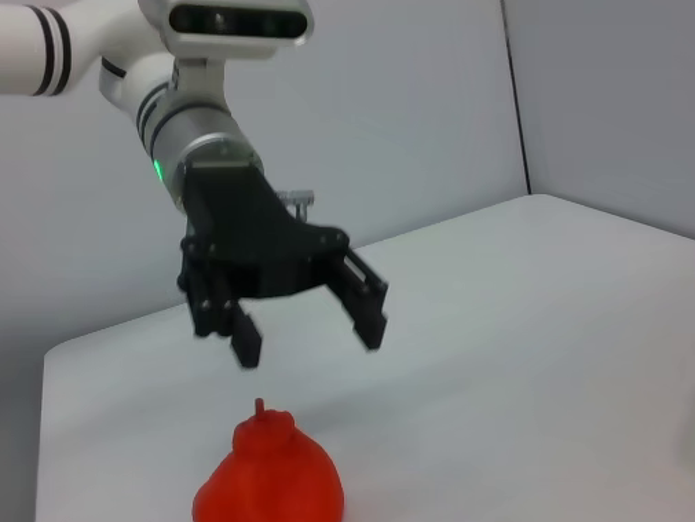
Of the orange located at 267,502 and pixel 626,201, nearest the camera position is the orange located at 267,502.
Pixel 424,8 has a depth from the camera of 91.9 centimeters.
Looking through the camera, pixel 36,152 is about 81.5 centimeters away.
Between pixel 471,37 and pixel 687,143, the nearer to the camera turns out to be pixel 687,143.
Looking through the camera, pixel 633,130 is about 81.1 centimeters away.
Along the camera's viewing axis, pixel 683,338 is 60.2 centimeters out.
